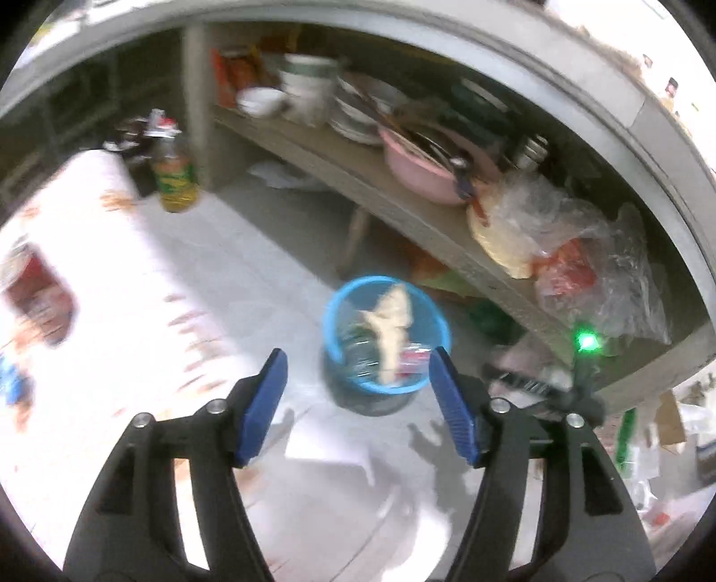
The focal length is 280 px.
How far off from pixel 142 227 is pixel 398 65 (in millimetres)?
839

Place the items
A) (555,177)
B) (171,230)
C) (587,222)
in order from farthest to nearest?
(171,230), (555,177), (587,222)

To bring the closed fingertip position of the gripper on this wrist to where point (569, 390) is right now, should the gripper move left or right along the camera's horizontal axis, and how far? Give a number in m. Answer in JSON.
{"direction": "right", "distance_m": 0.232}

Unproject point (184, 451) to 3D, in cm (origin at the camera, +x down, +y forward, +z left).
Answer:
(5.1, 6.1, 5.4)

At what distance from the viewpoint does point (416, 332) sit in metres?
0.64

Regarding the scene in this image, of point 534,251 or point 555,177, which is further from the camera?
point 555,177

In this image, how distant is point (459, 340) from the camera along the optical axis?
817 millimetres

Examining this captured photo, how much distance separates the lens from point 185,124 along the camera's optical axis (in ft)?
2.37

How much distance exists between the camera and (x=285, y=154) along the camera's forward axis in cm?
61.6

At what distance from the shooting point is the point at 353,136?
602 millimetres

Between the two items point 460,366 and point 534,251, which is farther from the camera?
point 460,366

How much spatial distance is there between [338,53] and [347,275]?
2.767 feet

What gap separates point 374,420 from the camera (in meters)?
0.64

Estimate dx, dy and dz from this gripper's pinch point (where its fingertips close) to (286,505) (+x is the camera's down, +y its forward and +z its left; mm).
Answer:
(111, 5, 48)

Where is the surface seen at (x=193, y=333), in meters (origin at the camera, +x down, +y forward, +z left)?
(0.039, 0.194, 0.136)

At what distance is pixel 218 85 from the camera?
59.3 cm

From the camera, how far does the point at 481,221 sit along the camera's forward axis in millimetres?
391

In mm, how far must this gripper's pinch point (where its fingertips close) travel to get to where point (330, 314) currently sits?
404

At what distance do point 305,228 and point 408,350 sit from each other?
54.7 cm

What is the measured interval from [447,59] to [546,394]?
0.82 meters

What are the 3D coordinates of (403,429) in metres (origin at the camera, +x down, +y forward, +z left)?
(0.371, 0.639, -0.115)

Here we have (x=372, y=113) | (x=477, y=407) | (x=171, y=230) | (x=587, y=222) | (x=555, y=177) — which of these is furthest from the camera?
(x=171, y=230)

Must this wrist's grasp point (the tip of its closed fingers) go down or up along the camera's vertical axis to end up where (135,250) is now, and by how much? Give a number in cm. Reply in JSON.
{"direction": "up", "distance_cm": 7.2}

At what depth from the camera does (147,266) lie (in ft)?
0.71

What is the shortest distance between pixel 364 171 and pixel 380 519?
22.95 inches

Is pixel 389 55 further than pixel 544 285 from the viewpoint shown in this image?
Yes

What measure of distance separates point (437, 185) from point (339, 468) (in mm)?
482
